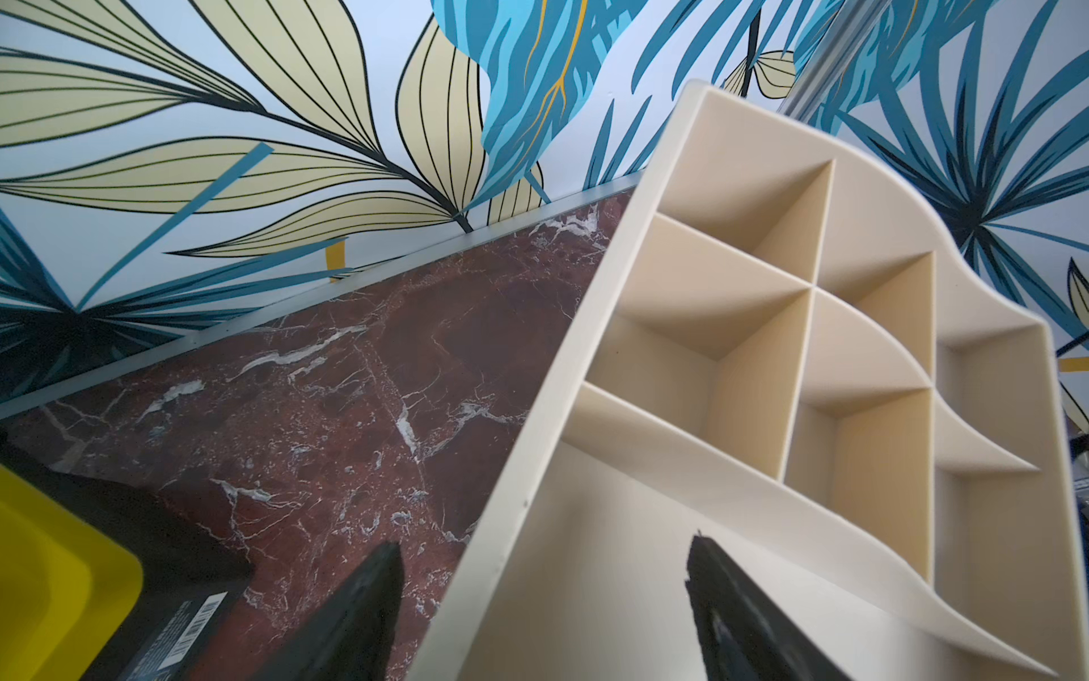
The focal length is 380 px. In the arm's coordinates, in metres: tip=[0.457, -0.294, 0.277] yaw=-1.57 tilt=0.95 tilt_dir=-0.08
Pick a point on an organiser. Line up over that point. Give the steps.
Organiser: at (841, 315)
Where the gripper would land: (512, 550)
Error right in the picture ≈ 0.095 m
Error up in the picture ≈ 0.062 m
Picture right, in the arm's axes = (cos(yaw), sin(yaw)) = (cos(-1.57), sin(-1.57)) = (0.001, -1.000)
Picture up, in the arm's axes = (-sin(yaw), cos(yaw)) = (1.000, 0.001)
Move = error right × picture right + error up × picture up = 0.095 × (0.001, -1.000) + 0.062 × (1.000, 0.001) = (0.062, -0.095) m
Target = tip + move = (0.457, -0.294) + (0.062, -0.095) = (0.519, -0.389) m
Length of the move = √(0.062² + (-0.095)²) = 0.113 m
Lined up before moving (within 0.02 m)? 0.113 ≥ 0.02, so no
